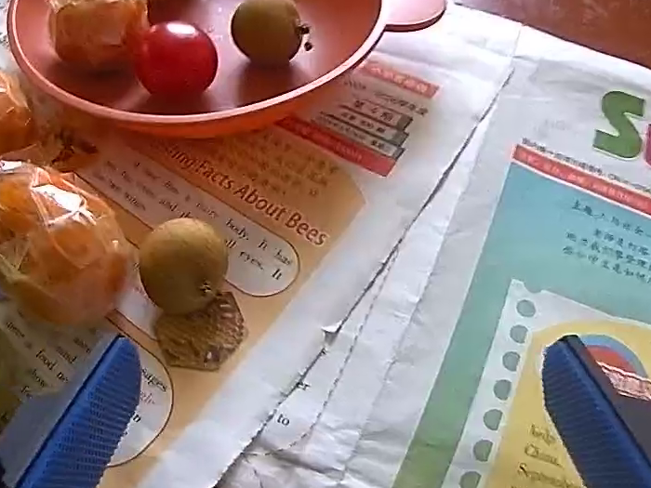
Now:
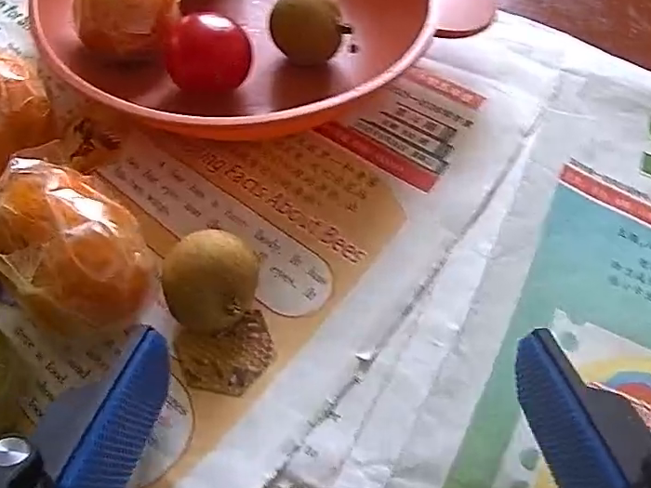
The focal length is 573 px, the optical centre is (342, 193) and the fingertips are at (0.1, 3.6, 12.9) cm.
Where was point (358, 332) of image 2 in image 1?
[323, 307]
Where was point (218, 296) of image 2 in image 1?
[191, 280]
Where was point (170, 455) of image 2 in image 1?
[153, 430]
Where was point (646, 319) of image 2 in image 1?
[603, 285]
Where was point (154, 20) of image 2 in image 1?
[125, 31]
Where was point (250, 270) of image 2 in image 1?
[220, 254]
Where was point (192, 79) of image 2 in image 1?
[162, 84]
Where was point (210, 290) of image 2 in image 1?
[184, 274]
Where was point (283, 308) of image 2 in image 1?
[252, 288]
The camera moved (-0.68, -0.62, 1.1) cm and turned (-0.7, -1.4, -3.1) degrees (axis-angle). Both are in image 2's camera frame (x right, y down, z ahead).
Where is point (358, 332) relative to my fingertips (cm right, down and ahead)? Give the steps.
Same point in image 1: (323, 307)
Lens distortion: small
Without the rotation = (323, 307) rotated by (0.7, 1.4, 3.1) degrees = (331, 299)
Shift in y = 299 - 332 = -33 px
Pixels from centre = 299 - 193 = 106 px
Depth = (focal length × move down - pixels from centre × move ahead) / shift = (573 × (-0.62) - 106 × 1.1) / (-33) = (-355.26 - 116.6) / (-33) = -471.86 / (-33) = 14.3 cm
Right of the camera = (x - centre x) × depth / focal length = (358 - 342) × 14.3 / 573 = 0.4 cm
Down from the camera = (y - centre y) × depth / focal length = (332 - 193) × 14.3 / 573 = 3.5 cm
Offset = (right, down, depth) - fingertips = (0.4, 3.5, 14.3) - (0.1, 3.6, 12.9) = (0.3, -0.1, 1.4) cm
Between the fingers? maybe
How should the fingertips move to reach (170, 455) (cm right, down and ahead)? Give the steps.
Same point in image 1: (153, 430)
Lens distortion: too large to triangulate
Depth by eye ≈ 11.6 cm
Right of the camera ≈ -3.9 cm
Down from the camera ≈ 6.0 cm
Offset = (right, down, depth) - fingertips = (-3.9, 6.0, 11.6) - (0.1, 3.6, 12.9) = (-4.0, 2.4, -1.3) cm
Between the fingers? no
